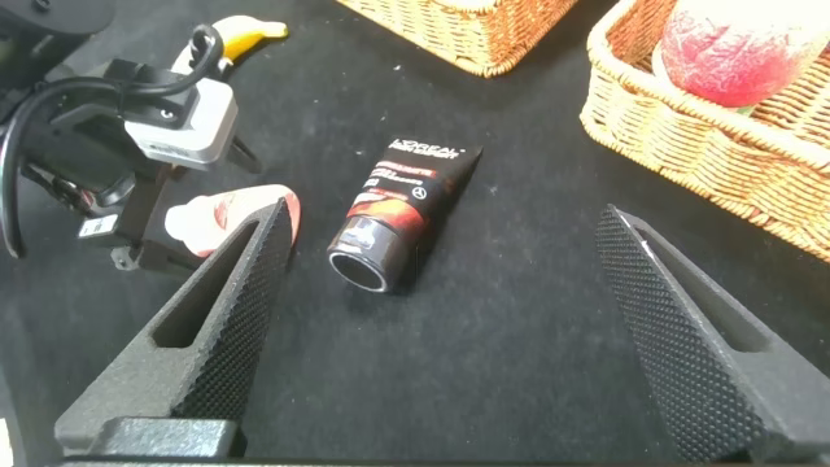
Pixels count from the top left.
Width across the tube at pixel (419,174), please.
Close to 2.0 inches.

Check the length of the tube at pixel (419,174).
Around 4.7 inches long.

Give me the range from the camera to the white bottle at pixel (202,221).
The depth is 12.9 inches.

